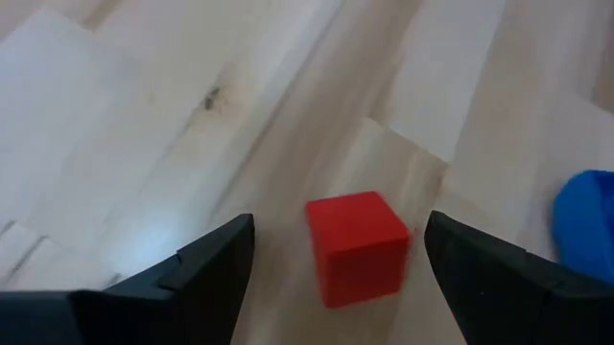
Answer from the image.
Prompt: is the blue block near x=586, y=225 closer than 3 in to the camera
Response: no

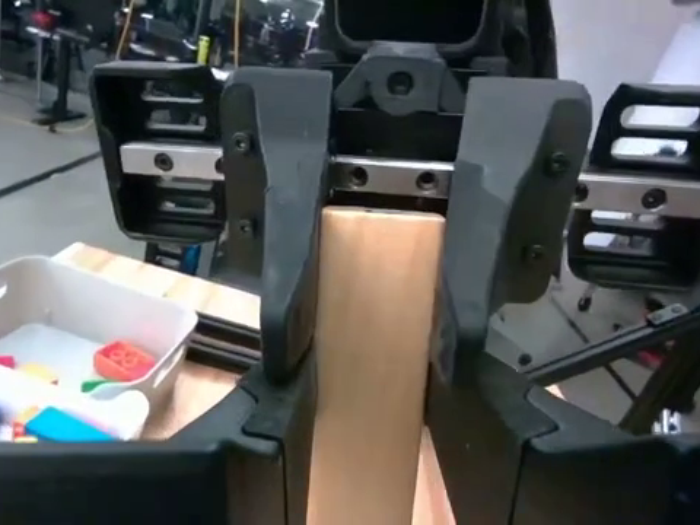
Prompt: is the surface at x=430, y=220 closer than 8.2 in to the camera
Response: yes

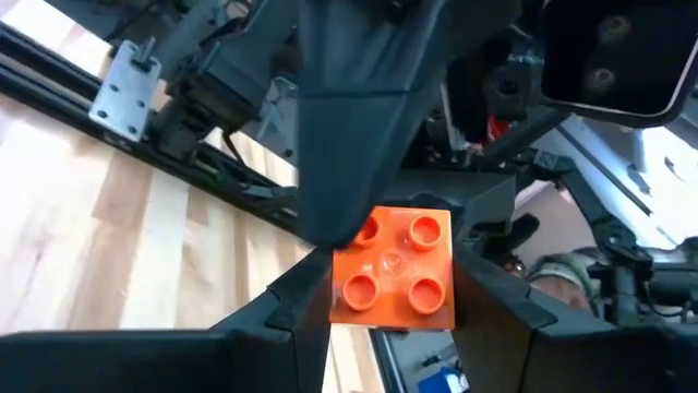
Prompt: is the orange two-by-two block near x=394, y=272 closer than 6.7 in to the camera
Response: yes

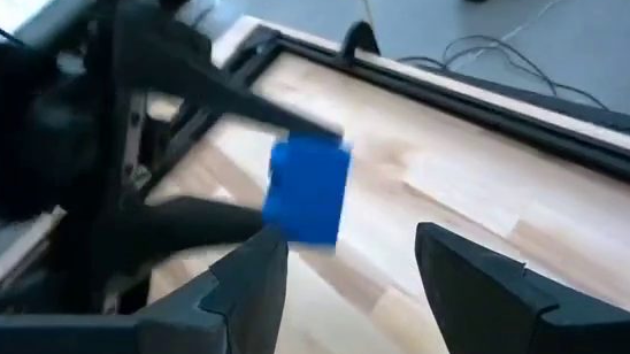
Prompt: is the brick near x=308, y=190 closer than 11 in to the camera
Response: yes

